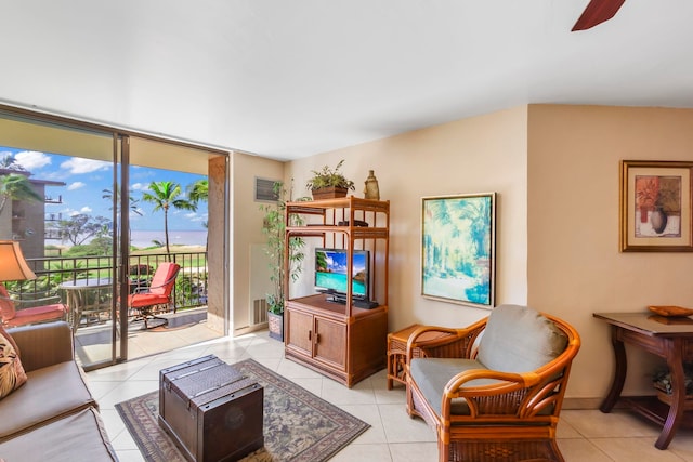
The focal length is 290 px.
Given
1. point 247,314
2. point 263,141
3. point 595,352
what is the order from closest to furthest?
point 595,352 < point 263,141 < point 247,314

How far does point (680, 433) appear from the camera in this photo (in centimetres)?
203

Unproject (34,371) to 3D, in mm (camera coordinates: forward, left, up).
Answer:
(1909, 2086, -940)

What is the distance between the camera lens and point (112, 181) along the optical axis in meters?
2.97

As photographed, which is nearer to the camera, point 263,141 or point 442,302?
point 442,302

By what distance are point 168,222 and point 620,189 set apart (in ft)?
19.4

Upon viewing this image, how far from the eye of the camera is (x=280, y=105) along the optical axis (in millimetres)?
2410

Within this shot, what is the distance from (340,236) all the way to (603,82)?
2663 millimetres

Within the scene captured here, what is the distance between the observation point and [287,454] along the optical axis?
1.82 metres

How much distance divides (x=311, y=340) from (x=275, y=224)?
1.73 meters

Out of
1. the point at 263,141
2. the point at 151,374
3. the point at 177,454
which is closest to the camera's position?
the point at 177,454

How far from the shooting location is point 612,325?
7.47 feet

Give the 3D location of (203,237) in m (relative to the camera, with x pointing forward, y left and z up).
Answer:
(4.97, 2.50, -0.11)

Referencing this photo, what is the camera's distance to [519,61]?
5.70ft

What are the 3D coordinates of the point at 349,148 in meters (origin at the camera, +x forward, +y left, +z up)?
(3.56, -0.03, 1.03)

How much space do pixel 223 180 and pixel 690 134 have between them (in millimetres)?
4747

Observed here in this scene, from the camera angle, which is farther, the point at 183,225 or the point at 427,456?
the point at 183,225

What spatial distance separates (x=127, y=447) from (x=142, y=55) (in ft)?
8.08

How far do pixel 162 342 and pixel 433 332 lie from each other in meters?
3.34

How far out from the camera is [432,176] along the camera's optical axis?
112 inches

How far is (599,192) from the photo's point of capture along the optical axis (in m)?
2.31

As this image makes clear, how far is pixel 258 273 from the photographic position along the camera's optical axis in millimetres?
4062
